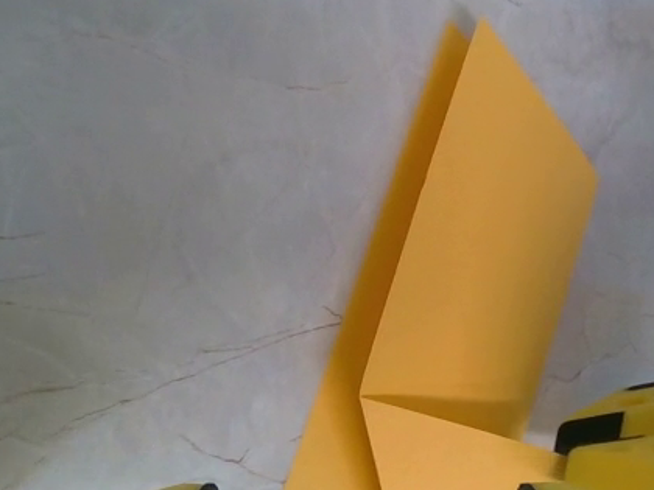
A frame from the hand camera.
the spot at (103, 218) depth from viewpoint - 107 millimetres
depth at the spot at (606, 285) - 234 millimetres
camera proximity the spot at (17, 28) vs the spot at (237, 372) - the spot at (17, 28)
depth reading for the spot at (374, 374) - 151 millimetres
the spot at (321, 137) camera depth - 136 millimetres
